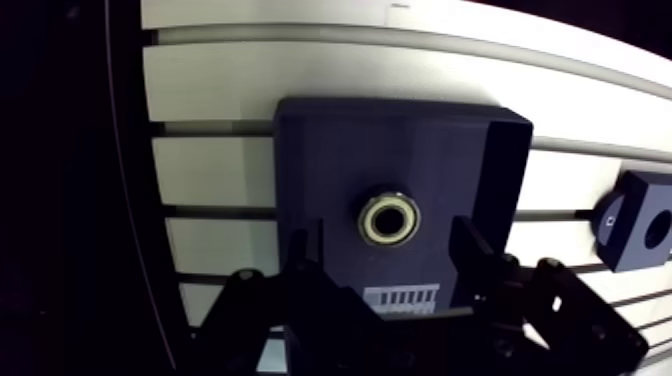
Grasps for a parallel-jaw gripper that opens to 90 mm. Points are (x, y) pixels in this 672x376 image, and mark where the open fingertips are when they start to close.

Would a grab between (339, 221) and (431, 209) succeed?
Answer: Yes

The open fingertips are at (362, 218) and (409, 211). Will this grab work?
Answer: No

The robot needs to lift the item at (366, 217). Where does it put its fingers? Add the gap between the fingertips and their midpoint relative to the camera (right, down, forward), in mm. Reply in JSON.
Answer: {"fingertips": [[339, 231], [431, 194]], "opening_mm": 55, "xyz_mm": [35, 12, 209]}

